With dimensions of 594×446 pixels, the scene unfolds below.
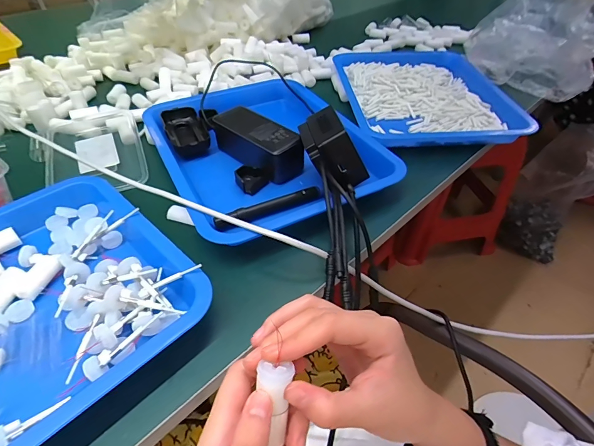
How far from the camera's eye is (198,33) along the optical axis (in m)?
0.673

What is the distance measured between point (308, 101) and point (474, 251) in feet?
3.489

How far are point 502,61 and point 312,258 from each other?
56.1cm

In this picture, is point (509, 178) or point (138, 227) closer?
point (138, 227)

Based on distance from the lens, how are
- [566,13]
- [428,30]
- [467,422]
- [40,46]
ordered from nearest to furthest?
1. [467,422]
2. [566,13]
3. [428,30]
4. [40,46]

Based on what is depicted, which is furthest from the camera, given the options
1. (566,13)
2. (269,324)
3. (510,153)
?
(510,153)

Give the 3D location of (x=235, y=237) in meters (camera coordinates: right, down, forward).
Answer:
(-0.060, 0.014, 0.340)

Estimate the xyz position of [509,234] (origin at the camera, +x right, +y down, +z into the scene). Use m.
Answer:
(0.804, 0.044, 1.321)

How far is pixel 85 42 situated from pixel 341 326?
2.648 ft

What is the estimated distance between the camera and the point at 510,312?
4.369 ft

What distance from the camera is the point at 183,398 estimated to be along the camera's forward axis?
0.886 feet

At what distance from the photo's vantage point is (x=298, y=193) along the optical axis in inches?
16.32

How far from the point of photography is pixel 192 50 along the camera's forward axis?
692 mm

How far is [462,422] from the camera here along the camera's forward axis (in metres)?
0.258

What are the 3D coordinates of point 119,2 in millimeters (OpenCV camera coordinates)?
(-451, -562, 889)

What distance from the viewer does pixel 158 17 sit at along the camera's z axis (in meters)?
0.695

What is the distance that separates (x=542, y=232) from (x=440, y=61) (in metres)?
0.944

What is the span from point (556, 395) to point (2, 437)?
465 millimetres

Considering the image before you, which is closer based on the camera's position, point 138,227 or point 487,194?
point 138,227

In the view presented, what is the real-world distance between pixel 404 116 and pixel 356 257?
317 millimetres

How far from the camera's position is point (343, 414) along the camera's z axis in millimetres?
192

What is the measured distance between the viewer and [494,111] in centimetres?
55.5

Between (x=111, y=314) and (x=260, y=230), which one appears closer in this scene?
(x=111, y=314)
